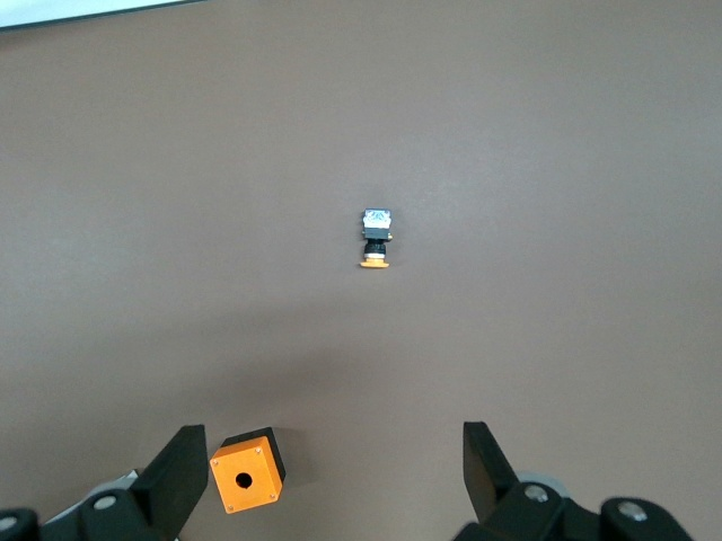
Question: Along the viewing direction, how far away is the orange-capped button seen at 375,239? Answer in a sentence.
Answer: From the viewpoint of this photo, the orange-capped button seen at 375,239 is 58 cm away.

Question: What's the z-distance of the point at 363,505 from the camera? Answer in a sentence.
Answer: The estimated depth of the point at 363,505 from the camera is 63 cm.

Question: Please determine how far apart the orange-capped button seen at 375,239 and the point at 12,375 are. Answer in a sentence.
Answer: A straight line from the orange-capped button seen at 375,239 to the point at 12,375 would be 56 cm long.

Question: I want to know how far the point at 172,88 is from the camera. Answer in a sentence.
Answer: Relative to the camera, the point at 172,88 sits at a depth of 59 cm.

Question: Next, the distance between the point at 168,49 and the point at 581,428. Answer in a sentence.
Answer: The distance separating the point at 168,49 and the point at 581,428 is roughly 78 cm.

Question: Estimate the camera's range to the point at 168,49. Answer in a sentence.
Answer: Measured from the camera, the point at 168,49 is 59 cm away.

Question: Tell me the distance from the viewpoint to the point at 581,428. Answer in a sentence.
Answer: Along the camera's viewing axis, the point at 581,428 is 62 cm out.

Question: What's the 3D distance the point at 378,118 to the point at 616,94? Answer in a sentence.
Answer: The point at 378,118 and the point at 616,94 sit about 32 cm from each other.

